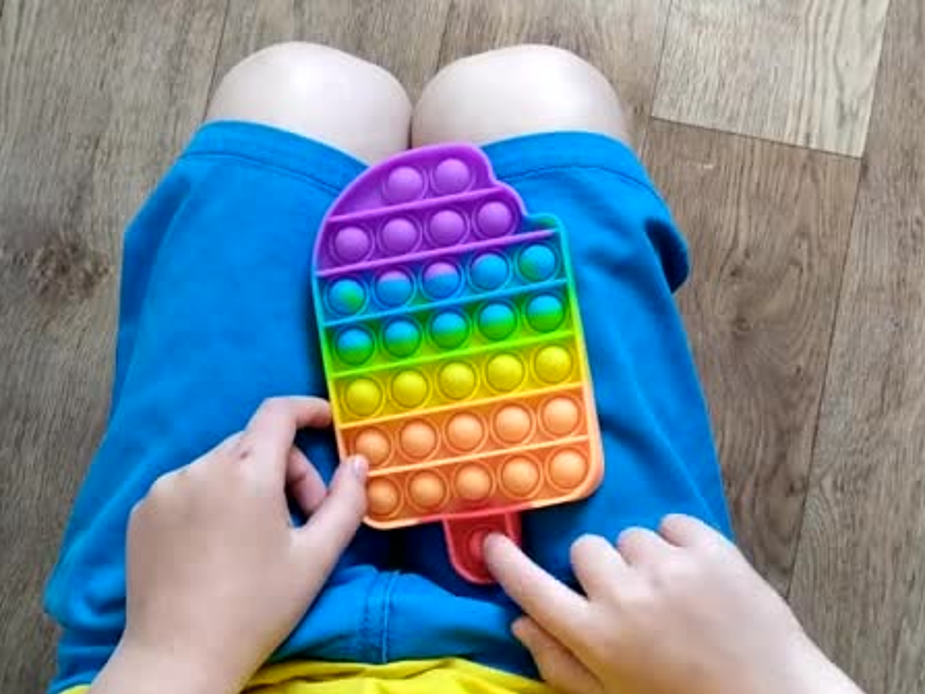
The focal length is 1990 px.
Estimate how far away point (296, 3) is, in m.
1.126
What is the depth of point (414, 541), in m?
0.880
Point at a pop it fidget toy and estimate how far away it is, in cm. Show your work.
Position in the image: (454, 349)
Opposite edges: (408, 154), (487, 581)
Size in pixels = sqrt((487 - 408)^2 + (581 - 154)^2) = 434 px
Actual size: about 18.5 cm
Depth = focal length * actual size / size in pixels = 1990 * 18.5 / 434 = 84.8 cm
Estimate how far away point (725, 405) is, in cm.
110.0
